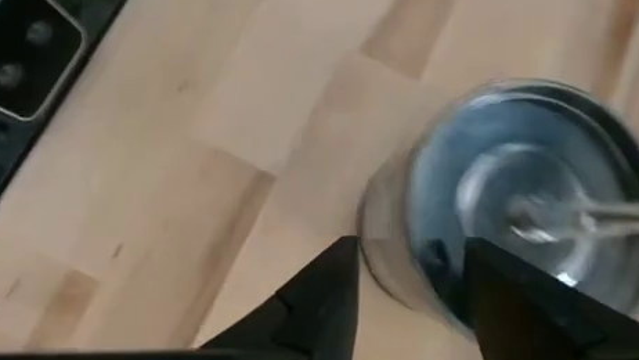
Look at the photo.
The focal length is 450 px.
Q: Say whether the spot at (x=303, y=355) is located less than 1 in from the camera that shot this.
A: nope
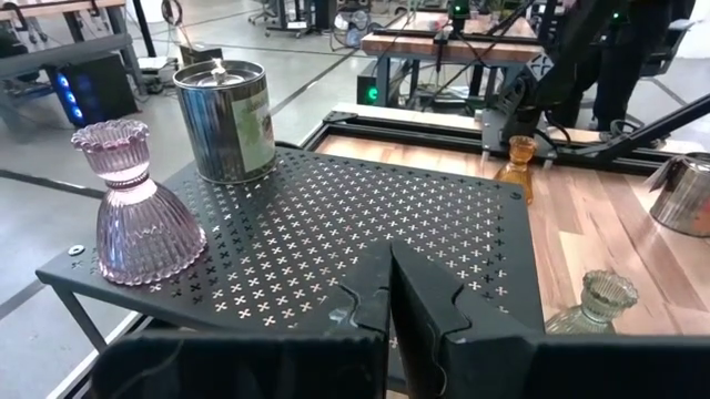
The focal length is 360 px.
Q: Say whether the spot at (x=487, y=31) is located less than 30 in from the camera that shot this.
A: nope
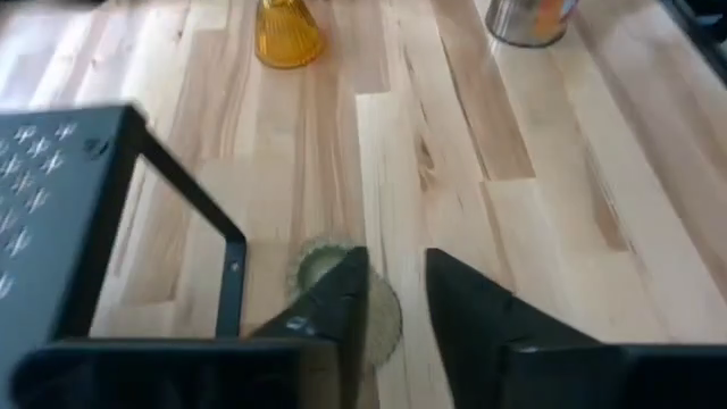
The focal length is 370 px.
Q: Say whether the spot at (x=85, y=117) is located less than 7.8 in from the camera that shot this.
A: yep
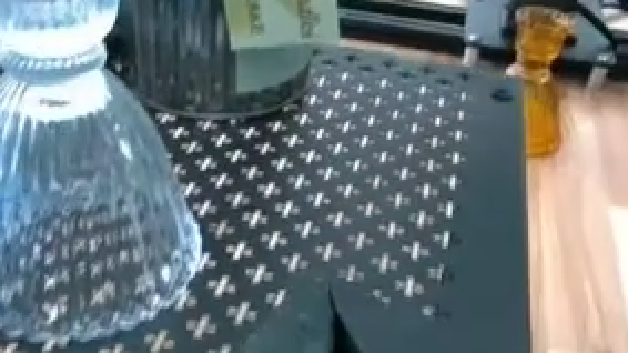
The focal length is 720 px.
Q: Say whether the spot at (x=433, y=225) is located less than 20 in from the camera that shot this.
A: yep
